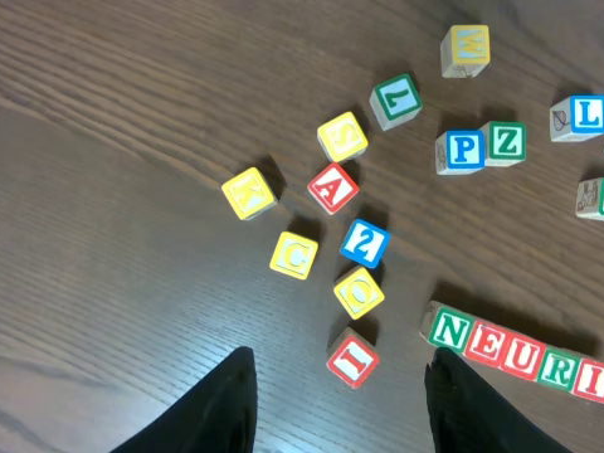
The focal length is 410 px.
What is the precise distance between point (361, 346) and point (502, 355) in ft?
0.36

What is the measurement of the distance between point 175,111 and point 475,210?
26.4 centimetres

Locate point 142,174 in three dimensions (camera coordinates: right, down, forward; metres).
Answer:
(-0.130, -0.043, 0.348)

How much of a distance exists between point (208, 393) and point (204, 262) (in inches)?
10.90

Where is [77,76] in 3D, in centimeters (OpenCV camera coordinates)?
(-18.4, -12.4, 35.3)

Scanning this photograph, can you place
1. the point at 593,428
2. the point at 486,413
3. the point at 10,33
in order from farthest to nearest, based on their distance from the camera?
the point at 10,33 > the point at 593,428 > the point at 486,413

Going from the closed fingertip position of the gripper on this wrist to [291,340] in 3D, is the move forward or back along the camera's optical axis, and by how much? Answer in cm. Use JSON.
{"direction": "forward", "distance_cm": 24.5}

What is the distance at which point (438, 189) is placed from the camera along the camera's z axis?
1.102ft

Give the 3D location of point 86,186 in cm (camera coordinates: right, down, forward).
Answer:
(-17.5, -3.2, 35.0)

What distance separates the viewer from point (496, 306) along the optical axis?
332mm

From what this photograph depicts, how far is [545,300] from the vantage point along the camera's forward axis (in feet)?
1.08

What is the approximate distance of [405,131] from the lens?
338 mm

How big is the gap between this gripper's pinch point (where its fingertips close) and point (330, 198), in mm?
223

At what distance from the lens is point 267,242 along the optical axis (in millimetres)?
342

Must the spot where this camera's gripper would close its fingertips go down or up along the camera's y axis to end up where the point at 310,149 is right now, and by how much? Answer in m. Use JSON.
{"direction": "up", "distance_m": 0.098}

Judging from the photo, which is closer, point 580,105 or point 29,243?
point 580,105

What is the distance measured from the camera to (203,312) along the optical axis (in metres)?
0.34

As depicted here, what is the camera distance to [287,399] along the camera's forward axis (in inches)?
13.35

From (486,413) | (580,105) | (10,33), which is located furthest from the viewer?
(10,33)

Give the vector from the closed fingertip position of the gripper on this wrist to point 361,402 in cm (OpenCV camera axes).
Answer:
(4.2, 11.2, 24.1)

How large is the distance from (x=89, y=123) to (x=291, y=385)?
10.71 inches

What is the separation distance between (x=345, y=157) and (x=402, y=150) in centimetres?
5.9

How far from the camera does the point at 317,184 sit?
1.021 ft

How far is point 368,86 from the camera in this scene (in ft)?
1.12

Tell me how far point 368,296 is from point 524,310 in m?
0.14

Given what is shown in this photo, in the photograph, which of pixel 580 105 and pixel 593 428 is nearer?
pixel 580 105
